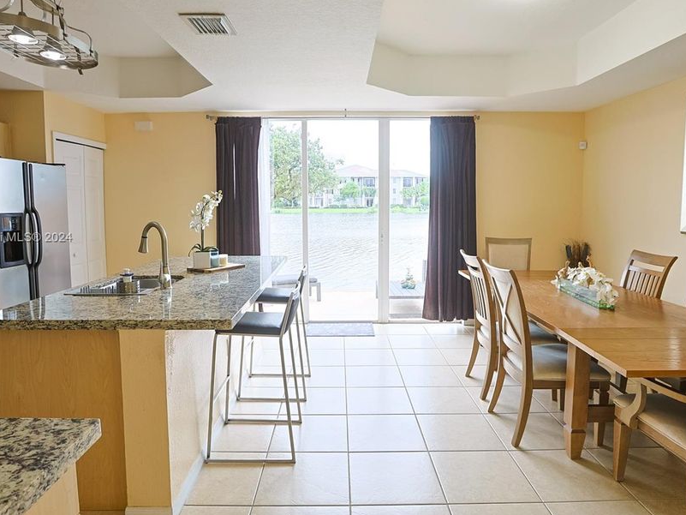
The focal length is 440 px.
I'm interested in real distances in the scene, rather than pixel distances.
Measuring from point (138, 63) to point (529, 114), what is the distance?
4.04 meters

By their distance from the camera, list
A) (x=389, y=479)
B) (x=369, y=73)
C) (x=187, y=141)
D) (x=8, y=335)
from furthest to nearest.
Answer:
1. (x=187, y=141)
2. (x=369, y=73)
3. (x=389, y=479)
4. (x=8, y=335)

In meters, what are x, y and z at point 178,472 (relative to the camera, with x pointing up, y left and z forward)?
(-0.99, 0.76, 2.07)

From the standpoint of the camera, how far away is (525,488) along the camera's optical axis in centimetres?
218

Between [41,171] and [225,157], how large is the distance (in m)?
1.68

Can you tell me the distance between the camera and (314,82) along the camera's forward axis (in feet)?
11.7

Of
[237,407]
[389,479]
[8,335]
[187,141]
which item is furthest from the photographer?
[187,141]

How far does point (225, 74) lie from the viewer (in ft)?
11.0

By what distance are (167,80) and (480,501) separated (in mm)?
4099

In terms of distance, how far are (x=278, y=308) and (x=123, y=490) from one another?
123 inches

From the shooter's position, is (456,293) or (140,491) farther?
(456,293)

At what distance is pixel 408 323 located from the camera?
507 centimetres

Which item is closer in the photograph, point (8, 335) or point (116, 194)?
point (8, 335)

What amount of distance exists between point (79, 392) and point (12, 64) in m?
2.84

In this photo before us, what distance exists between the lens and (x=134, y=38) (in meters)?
3.45

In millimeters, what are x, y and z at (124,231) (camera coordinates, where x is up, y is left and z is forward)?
(295, 2431, 4891)

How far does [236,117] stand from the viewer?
468cm

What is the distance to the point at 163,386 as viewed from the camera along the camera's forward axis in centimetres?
189

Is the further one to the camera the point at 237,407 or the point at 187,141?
the point at 187,141

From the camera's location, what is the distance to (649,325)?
227cm

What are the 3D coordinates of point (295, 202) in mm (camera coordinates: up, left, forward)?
(630, 533, 4935)

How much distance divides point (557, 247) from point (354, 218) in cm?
231

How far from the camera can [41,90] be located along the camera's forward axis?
376 cm
